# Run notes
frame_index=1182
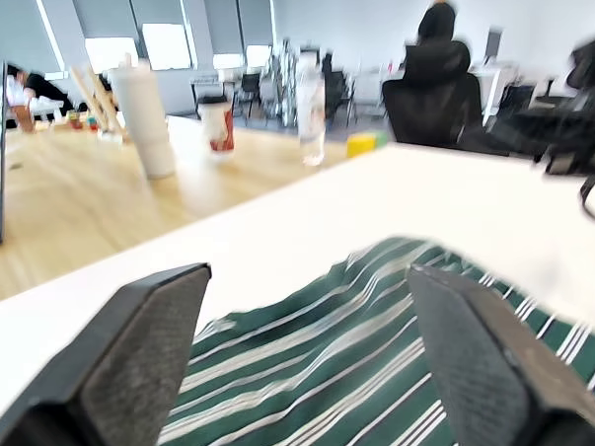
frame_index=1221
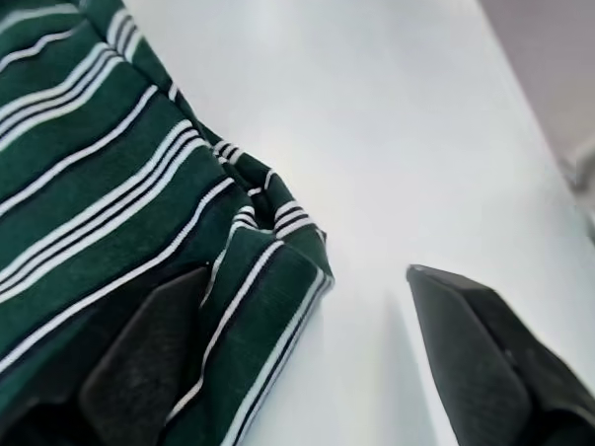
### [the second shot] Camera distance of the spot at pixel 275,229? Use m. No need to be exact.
0.11 m or so.

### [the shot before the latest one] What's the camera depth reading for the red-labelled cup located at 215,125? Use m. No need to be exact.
Looks like 0.74 m.

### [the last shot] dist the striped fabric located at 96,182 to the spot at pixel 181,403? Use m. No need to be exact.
Around 0.08 m, point to point.

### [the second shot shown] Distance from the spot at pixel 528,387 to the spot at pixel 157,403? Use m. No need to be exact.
About 0.07 m.

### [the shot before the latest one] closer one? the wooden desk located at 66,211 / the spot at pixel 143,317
The spot at pixel 143,317 is nearer.

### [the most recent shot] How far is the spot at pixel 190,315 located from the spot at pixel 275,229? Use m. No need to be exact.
0.04 m or so.

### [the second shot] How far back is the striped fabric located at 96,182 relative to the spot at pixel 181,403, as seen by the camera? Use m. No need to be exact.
0.03 m farther.

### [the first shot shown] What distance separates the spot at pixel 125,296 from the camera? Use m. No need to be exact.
Its depth is about 0.07 m.

